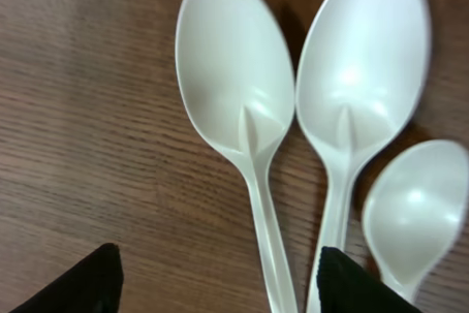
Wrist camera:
If a level laser beam moves downward across the image from its top, which of the spoon at (235, 68) or the white handle at (340, 189) does it cross first?
=> the spoon
After applying np.flipud to the image, which would appear lower, the white handle at (340, 189) or the spoon at (235, 68)?
=> the spoon
If your gaze crosses the photo side to side and lands on the spoon at (235, 68) later than the white handle at (340, 189), which edge is it heading toward, left or right?
=> left
After mirroring the image left-to-right, is the white handle at (340, 189) on the left or right side?
=> left
